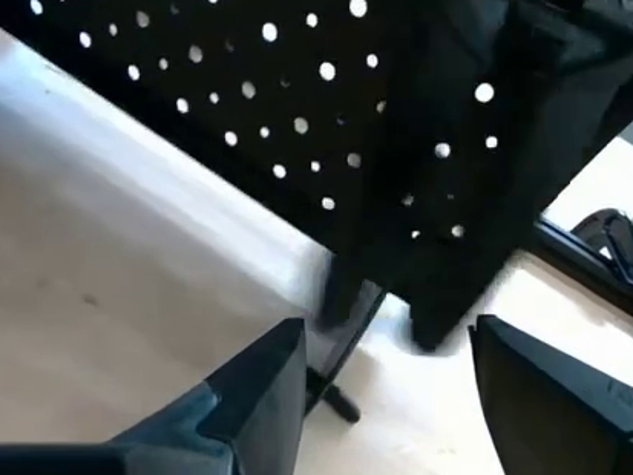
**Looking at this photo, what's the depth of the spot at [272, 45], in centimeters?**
The camera is 18.8cm from the spot at [272, 45].

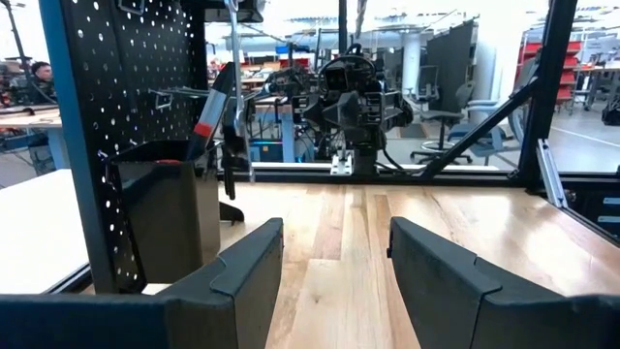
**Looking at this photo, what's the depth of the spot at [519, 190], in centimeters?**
The camera is 68.2cm from the spot at [519, 190].

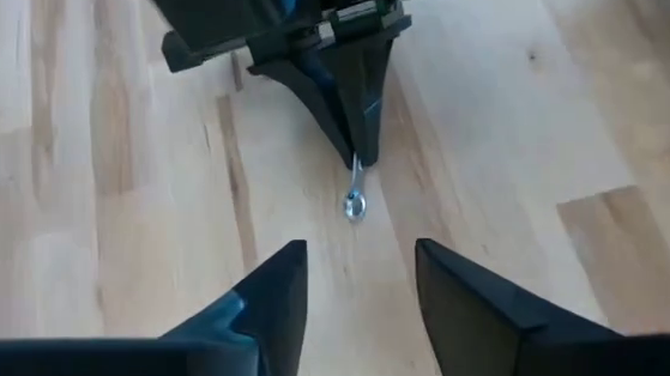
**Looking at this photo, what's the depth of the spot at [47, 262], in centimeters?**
The camera is 23.6cm from the spot at [47, 262].

